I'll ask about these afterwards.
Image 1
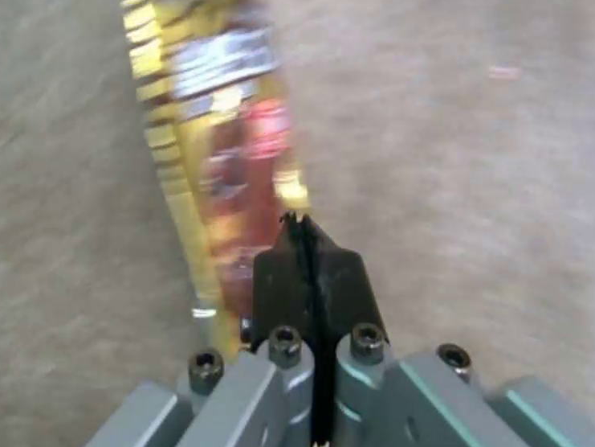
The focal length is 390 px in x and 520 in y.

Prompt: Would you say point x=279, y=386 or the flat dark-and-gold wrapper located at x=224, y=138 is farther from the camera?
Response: The flat dark-and-gold wrapper located at x=224, y=138

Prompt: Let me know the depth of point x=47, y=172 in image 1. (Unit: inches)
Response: About 6.2 in

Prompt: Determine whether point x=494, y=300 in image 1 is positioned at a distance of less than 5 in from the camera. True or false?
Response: False

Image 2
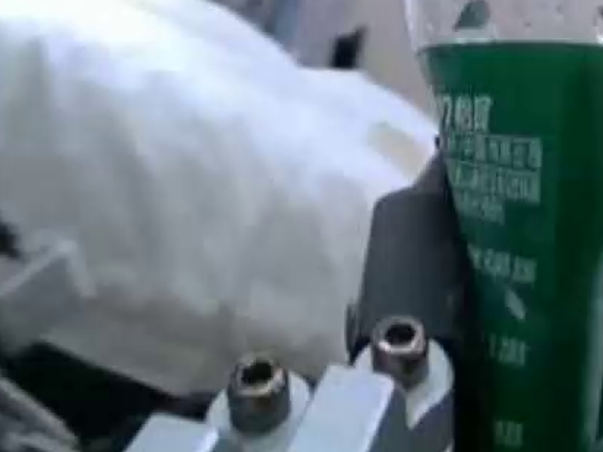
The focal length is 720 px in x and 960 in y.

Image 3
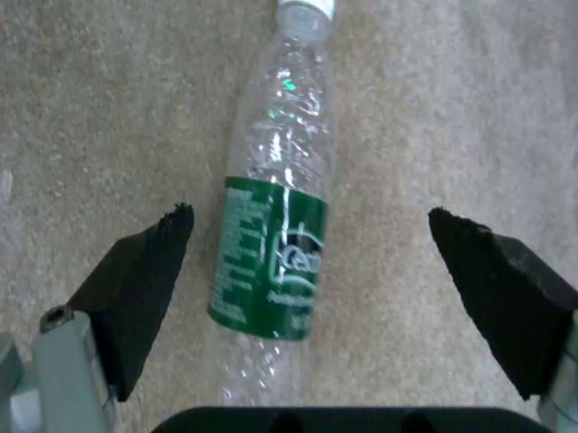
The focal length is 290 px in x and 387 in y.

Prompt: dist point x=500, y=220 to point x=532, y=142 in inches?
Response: About 2.7 in

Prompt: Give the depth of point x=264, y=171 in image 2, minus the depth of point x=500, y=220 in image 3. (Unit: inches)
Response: 18.4 in

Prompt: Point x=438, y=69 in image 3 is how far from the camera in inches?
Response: About 9.4 in

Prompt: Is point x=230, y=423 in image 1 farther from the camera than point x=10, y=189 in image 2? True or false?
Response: False

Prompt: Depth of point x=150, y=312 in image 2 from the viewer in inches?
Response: About 28.7 in

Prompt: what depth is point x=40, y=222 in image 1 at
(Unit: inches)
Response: About 6.0 in

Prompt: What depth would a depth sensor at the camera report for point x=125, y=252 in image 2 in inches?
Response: About 28.2 in

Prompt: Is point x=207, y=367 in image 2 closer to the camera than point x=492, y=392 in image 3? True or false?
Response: False

